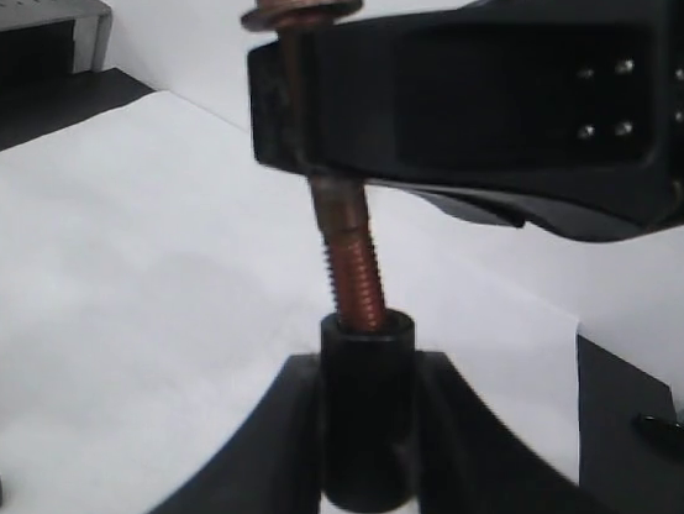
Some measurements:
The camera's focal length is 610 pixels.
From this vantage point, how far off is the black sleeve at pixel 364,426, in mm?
105
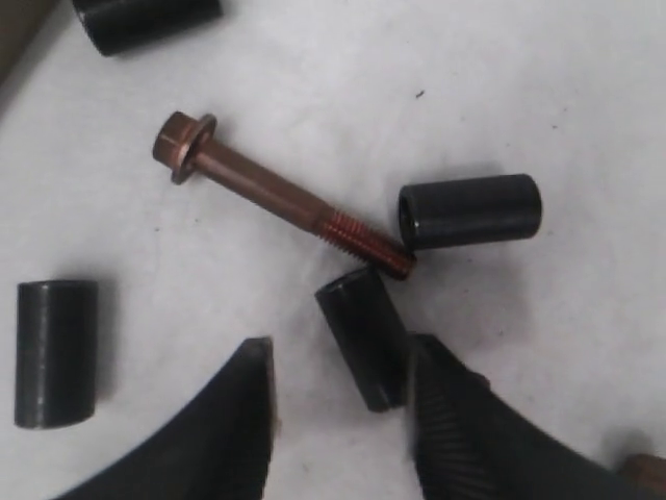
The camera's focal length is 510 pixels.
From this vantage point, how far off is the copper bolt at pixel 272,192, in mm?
130
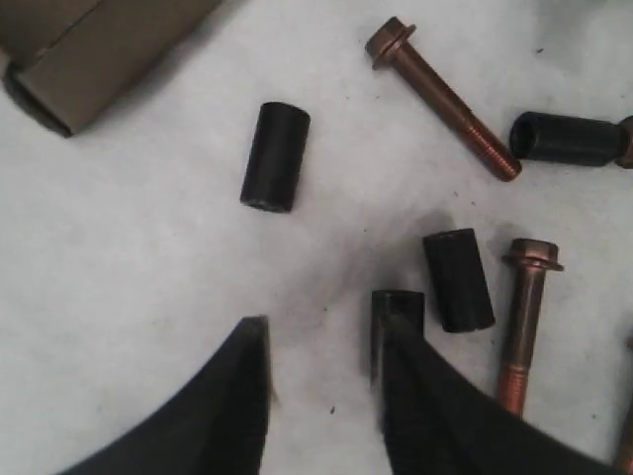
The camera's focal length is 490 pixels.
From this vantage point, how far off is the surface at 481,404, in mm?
78
